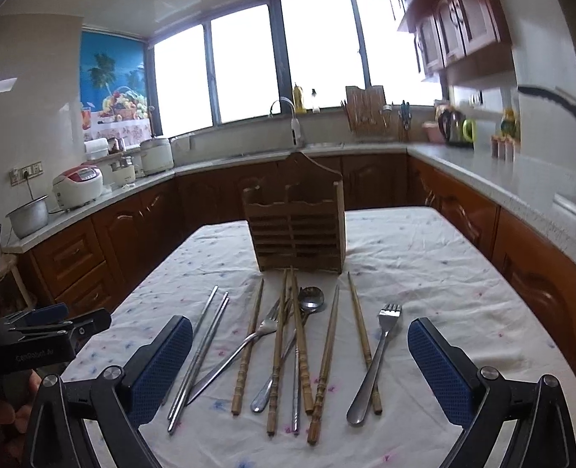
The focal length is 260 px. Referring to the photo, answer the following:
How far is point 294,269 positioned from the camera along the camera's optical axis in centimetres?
41.2

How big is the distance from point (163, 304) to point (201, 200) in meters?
1.310

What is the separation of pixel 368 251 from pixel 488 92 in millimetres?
1422

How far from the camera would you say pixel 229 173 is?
148.7 centimetres

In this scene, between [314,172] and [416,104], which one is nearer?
[314,172]

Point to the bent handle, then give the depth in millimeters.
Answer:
[251,335], 288 millimeters

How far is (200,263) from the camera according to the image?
507 millimetres

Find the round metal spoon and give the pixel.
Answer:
(310, 301)

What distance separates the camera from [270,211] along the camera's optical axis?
15.35 inches

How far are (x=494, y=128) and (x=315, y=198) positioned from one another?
41.08 inches

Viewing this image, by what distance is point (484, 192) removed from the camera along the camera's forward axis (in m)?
0.440

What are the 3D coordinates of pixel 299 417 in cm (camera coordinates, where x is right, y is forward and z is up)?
(0.8, 18.4, -15.9)

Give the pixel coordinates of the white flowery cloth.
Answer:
(440, 257)

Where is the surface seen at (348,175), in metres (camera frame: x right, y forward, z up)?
(0.322, 1.345, 0.315)

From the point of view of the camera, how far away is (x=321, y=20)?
1.586 meters

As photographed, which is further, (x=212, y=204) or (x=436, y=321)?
(x=212, y=204)

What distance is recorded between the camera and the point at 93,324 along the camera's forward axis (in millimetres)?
156

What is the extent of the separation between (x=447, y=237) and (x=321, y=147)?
124.1cm

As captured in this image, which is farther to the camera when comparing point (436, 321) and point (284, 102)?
point (284, 102)

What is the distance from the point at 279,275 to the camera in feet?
1.368

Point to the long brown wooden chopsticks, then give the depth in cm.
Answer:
(278, 350), 25.6 cm
